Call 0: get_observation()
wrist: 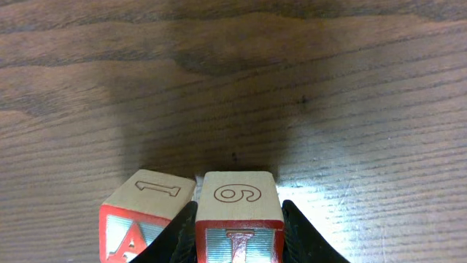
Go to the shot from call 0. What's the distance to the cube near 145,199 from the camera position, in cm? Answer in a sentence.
The z-distance from the camera to the cube near 145,199 is 9.4 cm.
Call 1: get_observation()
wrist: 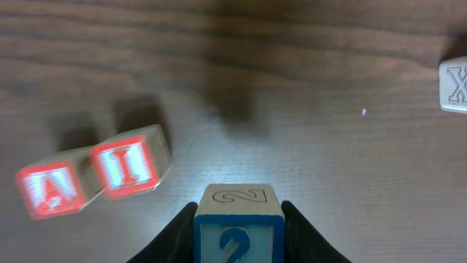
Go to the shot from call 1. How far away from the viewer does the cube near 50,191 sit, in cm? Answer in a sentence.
The image puts the cube near 50,191 at a depth of 13.0 cm.
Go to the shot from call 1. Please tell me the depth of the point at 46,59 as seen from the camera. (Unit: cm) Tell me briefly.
The depth at the point at 46,59 is 14.4 cm.
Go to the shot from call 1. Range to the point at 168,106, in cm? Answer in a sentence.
The estimated depth of the point at 168,106 from the camera is 15.1 cm.
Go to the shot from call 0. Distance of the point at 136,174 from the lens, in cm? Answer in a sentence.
The point at 136,174 appears at a camera distance of 10.9 cm.
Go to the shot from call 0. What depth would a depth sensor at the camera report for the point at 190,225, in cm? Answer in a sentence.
The range from the camera to the point at 190,225 is 7.8 cm.
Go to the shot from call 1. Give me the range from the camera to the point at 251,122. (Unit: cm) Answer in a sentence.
Looking through the camera, the point at 251,122 is about 15.4 cm away.
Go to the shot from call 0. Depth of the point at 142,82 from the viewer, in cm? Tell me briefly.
The depth at the point at 142,82 is 10.2 cm.
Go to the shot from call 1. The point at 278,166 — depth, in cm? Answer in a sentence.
Looking through the camera, the point at 278,166 is about 16.1 cm away.
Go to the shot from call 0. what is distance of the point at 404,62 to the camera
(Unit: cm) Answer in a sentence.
Along the camera's viewing axis, the point at 404,62 is 9.0 cm out.
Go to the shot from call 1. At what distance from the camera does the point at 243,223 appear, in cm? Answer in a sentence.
The camera sees the point at 243,223 at a depth of 7.6 cm.
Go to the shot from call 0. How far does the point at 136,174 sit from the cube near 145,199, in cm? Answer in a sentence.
The Euclidean distance from the cube near 145,199 to the point at 136,174 measures 1.9 cm.
